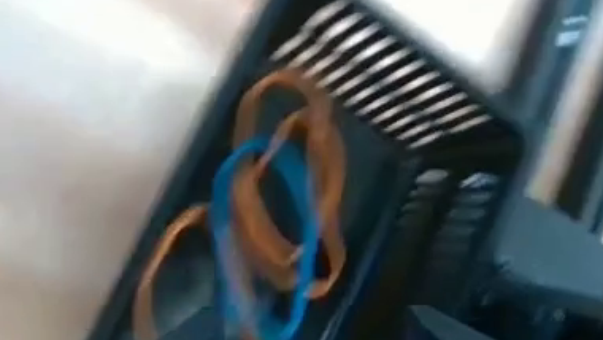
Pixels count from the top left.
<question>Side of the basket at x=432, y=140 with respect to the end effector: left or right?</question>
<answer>Right.</answer>
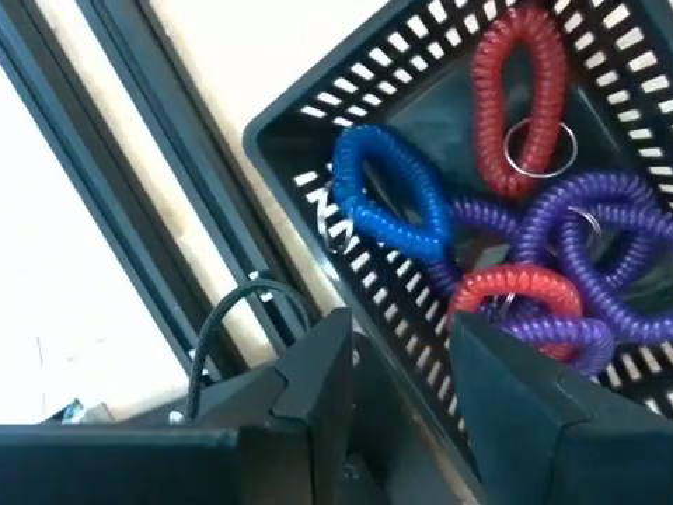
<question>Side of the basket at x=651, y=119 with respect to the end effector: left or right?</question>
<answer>Right.</answer>
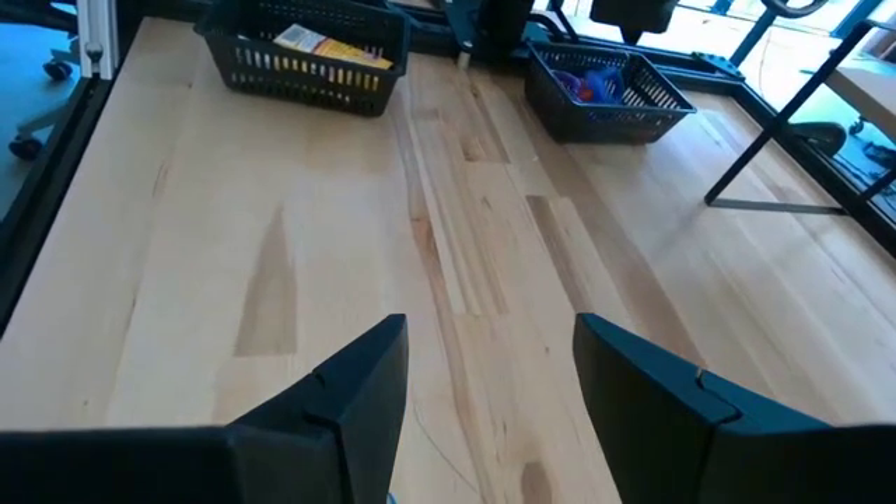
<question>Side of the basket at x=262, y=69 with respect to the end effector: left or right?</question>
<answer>Left.</answer>
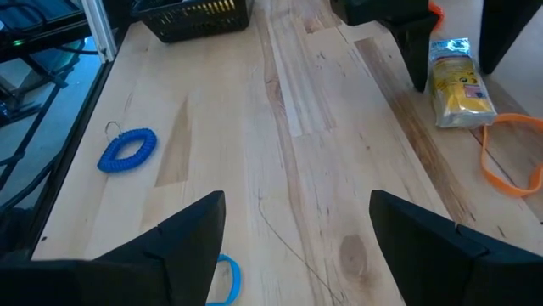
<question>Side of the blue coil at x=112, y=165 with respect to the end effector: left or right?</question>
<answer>Left.</answer>
